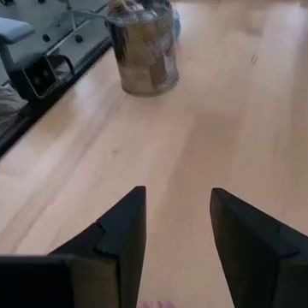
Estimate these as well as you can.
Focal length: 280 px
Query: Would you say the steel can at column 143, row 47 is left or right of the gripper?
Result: left
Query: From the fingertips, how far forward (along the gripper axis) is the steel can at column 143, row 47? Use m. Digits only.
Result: 0.223
